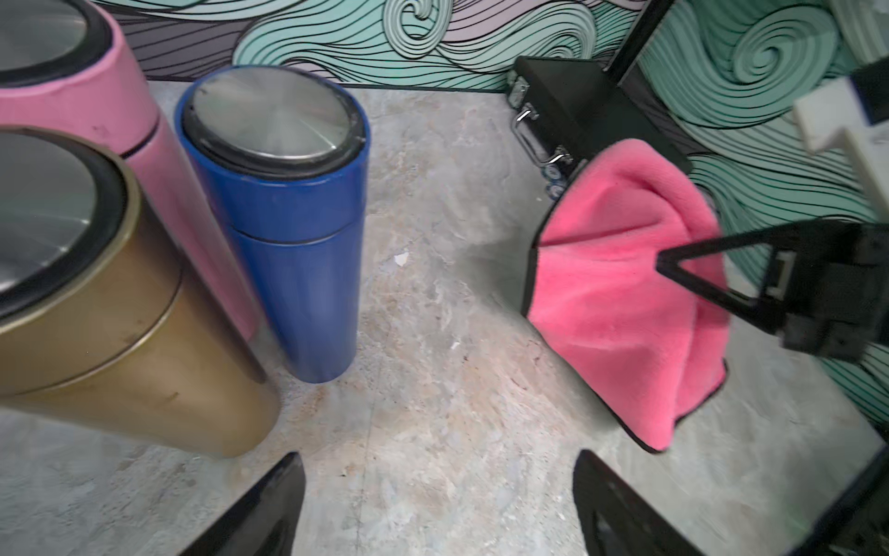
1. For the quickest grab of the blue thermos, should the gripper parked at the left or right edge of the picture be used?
left
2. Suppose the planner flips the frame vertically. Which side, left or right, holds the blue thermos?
left
